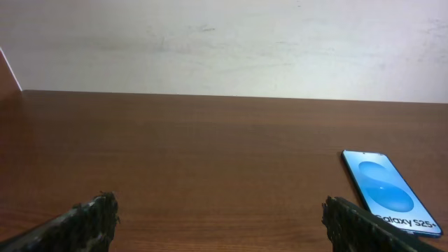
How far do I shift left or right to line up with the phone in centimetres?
23.2 to the right
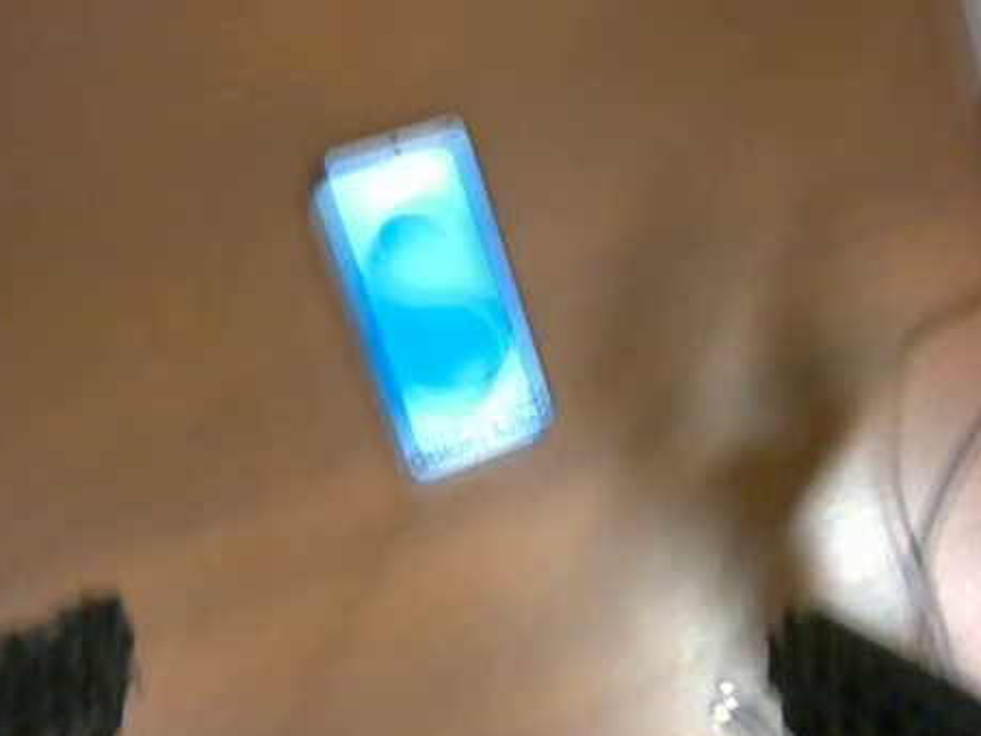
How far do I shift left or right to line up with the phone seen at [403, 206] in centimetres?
3.0 to the left
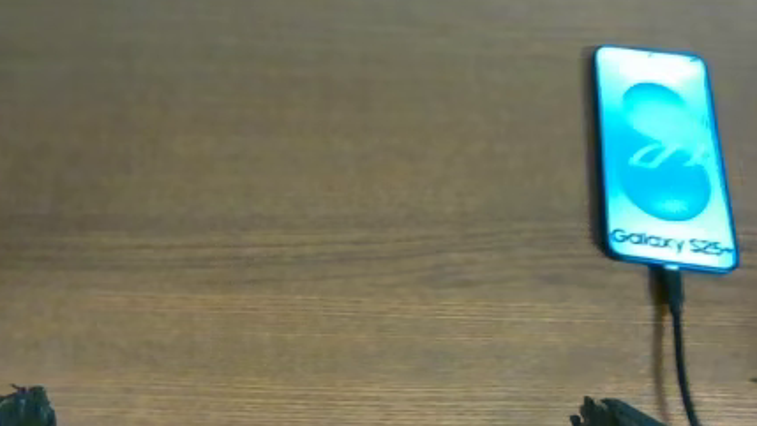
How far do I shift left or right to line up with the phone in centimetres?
20.9 to the right
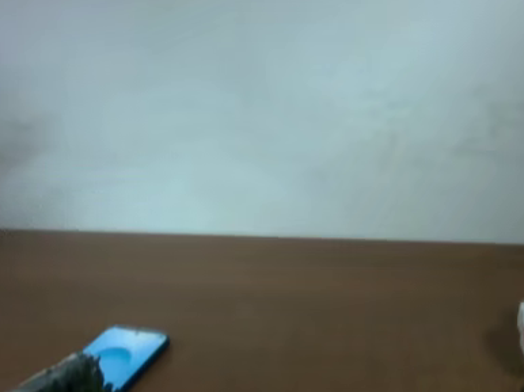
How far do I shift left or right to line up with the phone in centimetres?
18.5 to the left
